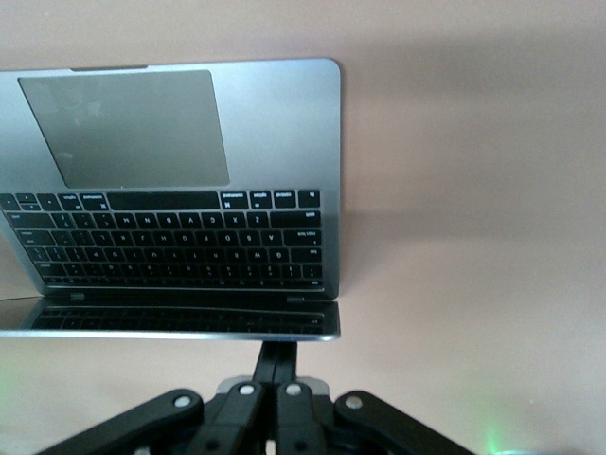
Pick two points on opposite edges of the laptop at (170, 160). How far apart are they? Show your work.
True size ≈ 18.6 cm
Edge pixels: (170, 65), (170, 336)
Size in pixels = 336 − 65 = 271 px
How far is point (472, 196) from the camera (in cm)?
28.7
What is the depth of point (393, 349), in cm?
39.0
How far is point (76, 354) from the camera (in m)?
0.432
